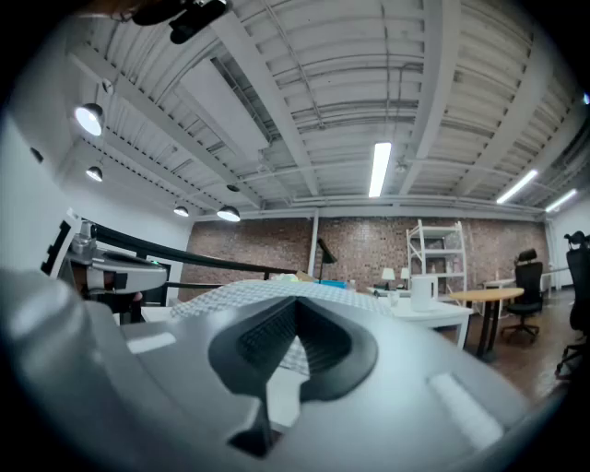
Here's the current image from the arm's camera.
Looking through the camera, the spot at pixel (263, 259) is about 146.8 inches away.
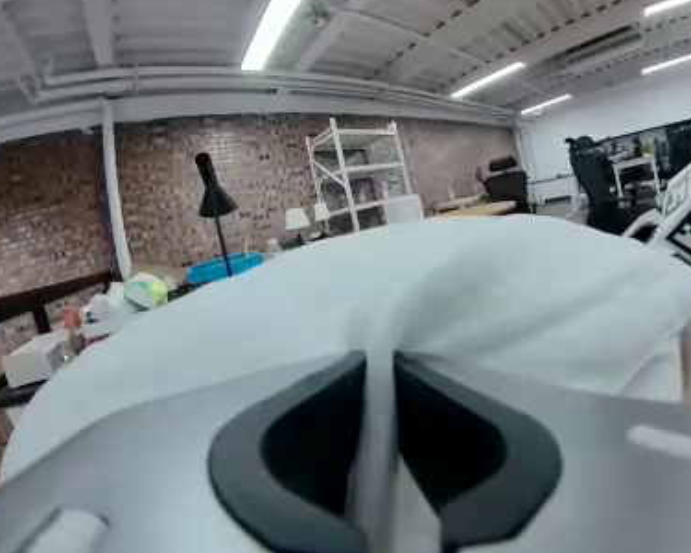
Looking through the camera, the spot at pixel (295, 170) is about 121.7 inches away.
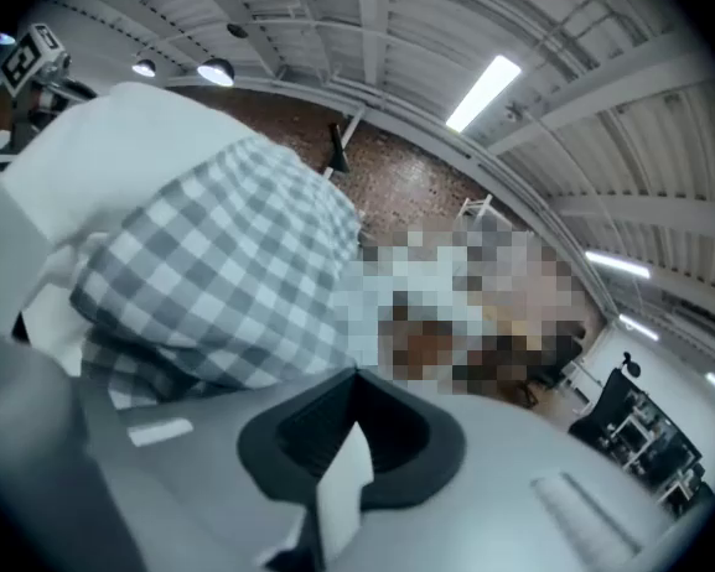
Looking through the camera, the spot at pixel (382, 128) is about 92.2 inches away.
